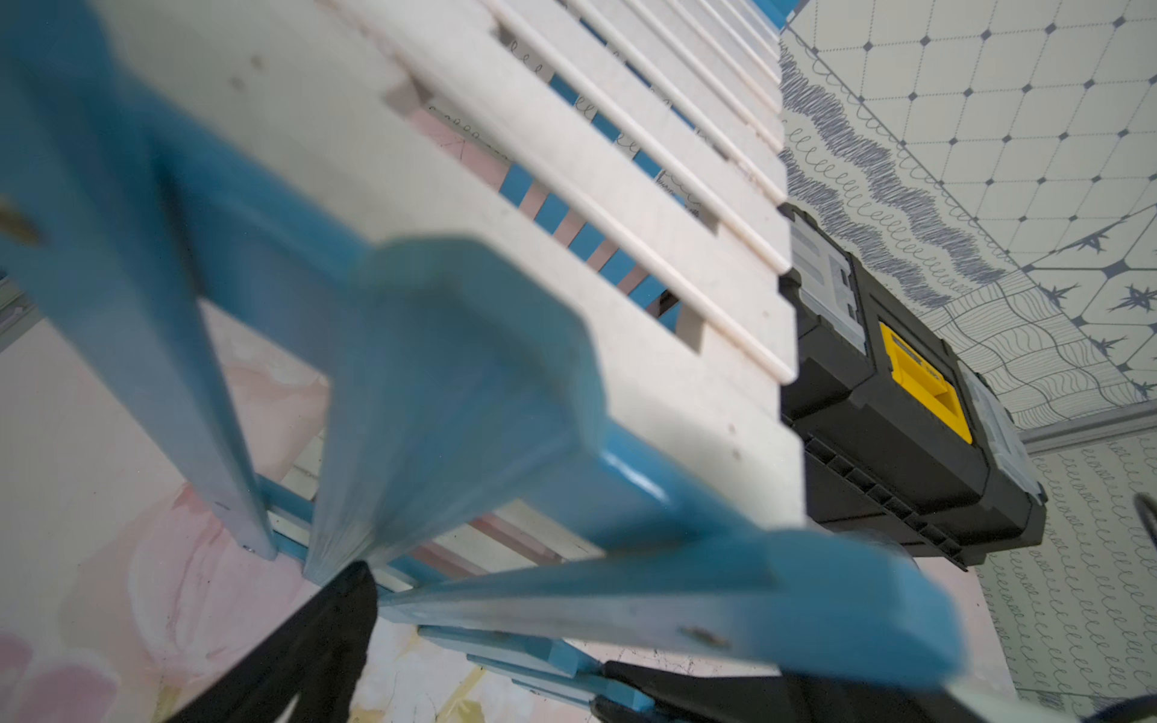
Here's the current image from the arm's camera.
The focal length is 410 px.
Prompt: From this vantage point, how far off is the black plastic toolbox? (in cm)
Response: 36.1 cm

